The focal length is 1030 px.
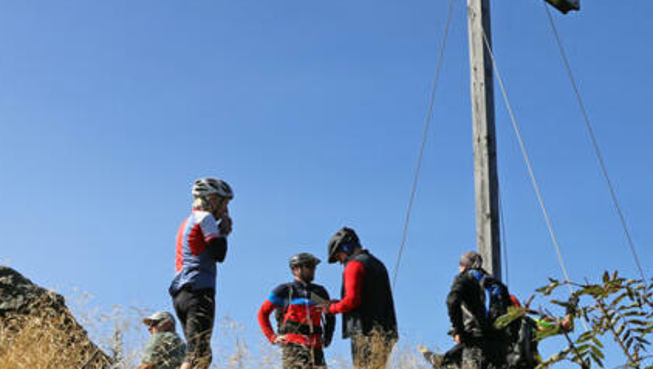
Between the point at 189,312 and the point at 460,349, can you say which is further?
the point at 460,349

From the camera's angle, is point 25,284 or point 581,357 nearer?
point 581,357

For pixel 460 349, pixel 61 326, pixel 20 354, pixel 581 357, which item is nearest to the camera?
pixel 581 357

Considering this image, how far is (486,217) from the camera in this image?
387 inches

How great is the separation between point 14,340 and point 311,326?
3.42 meters

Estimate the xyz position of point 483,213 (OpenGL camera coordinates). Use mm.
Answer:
(1494, -271, -9877)

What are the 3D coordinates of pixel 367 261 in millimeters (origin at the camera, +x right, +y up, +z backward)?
(352, -663, -8942)

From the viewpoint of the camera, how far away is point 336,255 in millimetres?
9125

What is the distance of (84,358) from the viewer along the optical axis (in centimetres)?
645

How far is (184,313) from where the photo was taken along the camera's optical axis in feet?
25.7

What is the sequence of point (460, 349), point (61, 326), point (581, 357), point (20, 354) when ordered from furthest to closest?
point (460, 349), point (61, 326), point (20, 354), point (581, 357)

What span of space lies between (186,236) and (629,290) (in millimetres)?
4931

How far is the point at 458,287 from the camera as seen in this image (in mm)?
9031

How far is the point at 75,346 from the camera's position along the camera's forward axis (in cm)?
620

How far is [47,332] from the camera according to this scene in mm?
5687

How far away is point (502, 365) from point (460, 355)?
1.25 ft

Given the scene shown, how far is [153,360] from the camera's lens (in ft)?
25.6

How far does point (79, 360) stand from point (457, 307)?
3820 millimetres

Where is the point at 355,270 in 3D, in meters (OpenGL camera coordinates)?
(0.24, -0.74, -8.90)

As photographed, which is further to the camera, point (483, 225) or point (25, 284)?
point (483, 225)

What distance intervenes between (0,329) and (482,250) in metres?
5.03

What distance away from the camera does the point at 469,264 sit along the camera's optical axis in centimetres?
930

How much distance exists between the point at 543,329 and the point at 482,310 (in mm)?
5767
